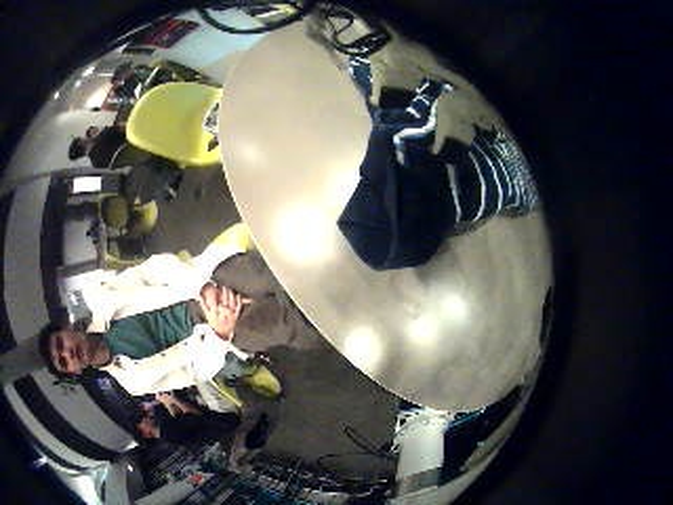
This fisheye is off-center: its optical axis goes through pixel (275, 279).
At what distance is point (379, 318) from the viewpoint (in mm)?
134

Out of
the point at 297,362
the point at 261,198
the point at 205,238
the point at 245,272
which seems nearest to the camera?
the point at 261,198

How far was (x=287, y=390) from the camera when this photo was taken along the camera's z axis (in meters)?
1.26

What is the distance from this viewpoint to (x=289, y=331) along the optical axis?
12.29 inches

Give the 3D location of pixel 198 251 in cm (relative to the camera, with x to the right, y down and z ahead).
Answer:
(-75.1, -28.6, 147.1)

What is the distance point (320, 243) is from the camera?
15.0cm

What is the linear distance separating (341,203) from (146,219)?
2733 mm

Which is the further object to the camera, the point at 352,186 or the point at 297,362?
the point at 297,362

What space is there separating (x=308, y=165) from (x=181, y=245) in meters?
1.85

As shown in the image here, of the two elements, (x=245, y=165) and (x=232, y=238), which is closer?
(x=245, y=165)

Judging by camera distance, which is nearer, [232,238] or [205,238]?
[232,238]

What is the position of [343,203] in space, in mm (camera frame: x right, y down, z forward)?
(65, -72, 131)

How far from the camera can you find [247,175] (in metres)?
0.17

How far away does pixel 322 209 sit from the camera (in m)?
0.14

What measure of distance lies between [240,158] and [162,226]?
88.89 inches

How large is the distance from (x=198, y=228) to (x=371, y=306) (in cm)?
161.0

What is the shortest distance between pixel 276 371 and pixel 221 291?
1152 millimetres

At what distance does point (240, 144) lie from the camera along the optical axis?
16.8 cm

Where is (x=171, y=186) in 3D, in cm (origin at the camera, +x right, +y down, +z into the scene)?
(-116.2, -106.6, 141.8)

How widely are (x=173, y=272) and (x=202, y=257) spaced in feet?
0.39

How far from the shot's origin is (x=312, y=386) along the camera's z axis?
112.5cm

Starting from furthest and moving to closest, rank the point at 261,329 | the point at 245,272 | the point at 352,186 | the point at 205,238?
the point at 205,238 → the point at 245,272 → the point at 261,329 → the point at 352,186

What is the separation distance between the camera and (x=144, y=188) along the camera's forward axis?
1984mm
